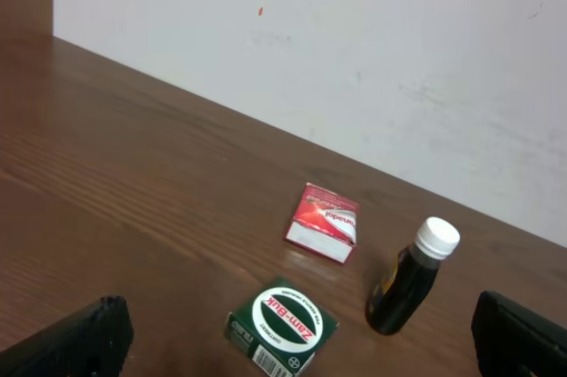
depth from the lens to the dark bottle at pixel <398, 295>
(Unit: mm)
301

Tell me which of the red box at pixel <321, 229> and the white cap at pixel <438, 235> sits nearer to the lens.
white cap

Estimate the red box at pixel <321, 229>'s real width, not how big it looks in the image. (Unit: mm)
65

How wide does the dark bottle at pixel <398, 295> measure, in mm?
32

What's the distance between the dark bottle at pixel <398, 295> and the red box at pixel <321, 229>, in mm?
100

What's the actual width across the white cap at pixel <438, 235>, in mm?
28

